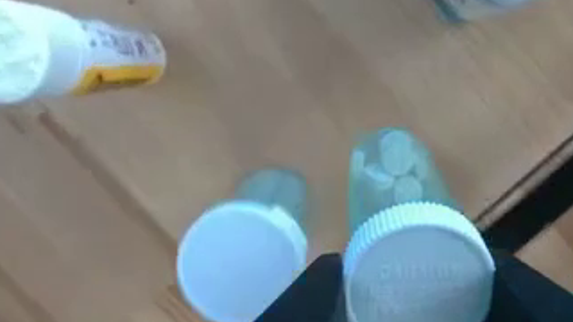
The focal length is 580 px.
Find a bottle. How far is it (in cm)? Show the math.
Location: (24, 52)
Endpoints: (54, 9), (54, 95)
Size in pixels = 95 - 9 = 86 px
Real size ≈ 1.6 cm
Distance = focal length · real size / size in pixels = 580 · 1.6 / 86 = 10.8 cm
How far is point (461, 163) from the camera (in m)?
0.18
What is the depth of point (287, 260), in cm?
12.0
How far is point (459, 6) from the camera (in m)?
0.14
